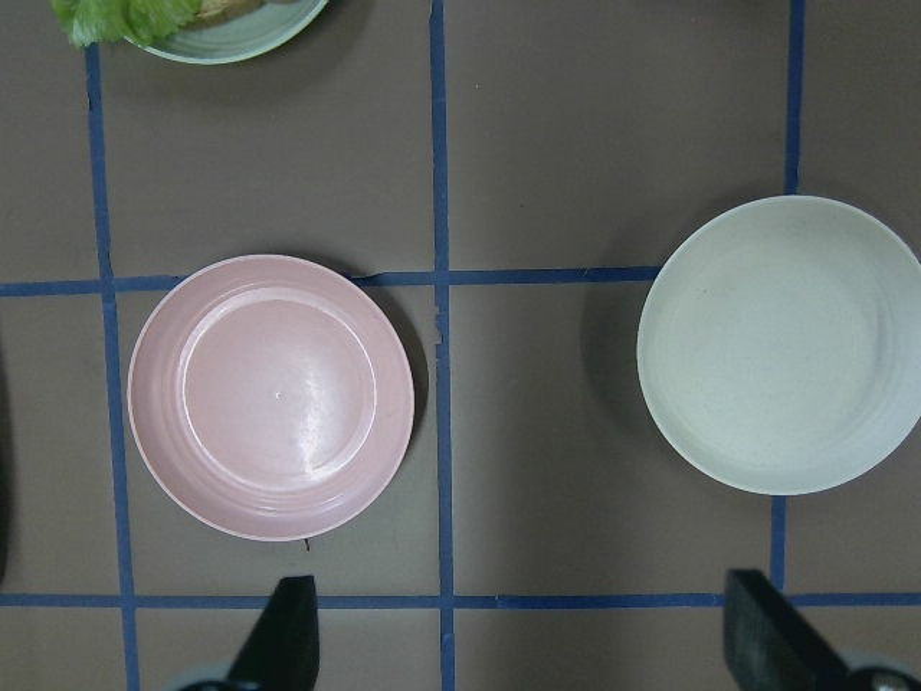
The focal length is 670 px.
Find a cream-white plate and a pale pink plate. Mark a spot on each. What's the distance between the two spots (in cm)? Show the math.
Cream-white plate: pixel (785, 347), depth ≈ 46.6 cm
Pale pink plate: pixel (271, 398), depth ≈ 48.8 cm
Offset across the image ≈ 36.7 cm
Depth offset = 48.8 - 46.6 = 2.2 cm
Straight-line distance = sqrt(offset across the image^2 + depth offset^2) = sqrt(36.7^2 + 2.2^2) = 36.8 cm
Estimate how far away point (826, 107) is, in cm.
45.6
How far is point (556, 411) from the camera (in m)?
0.483
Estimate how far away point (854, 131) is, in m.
0.457
